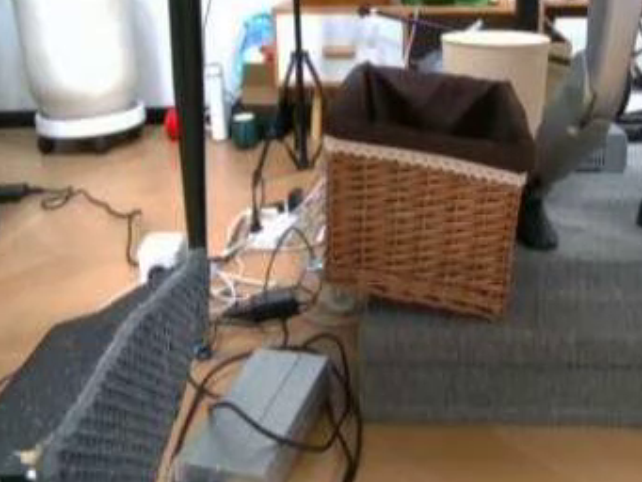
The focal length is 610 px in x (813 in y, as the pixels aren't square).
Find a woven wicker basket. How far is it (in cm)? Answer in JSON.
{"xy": [422, 223], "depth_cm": 92.3}
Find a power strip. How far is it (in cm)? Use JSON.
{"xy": [281, 386], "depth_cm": 93.2}
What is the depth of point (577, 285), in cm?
104.9
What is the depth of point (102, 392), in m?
0.080
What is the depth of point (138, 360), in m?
0.090
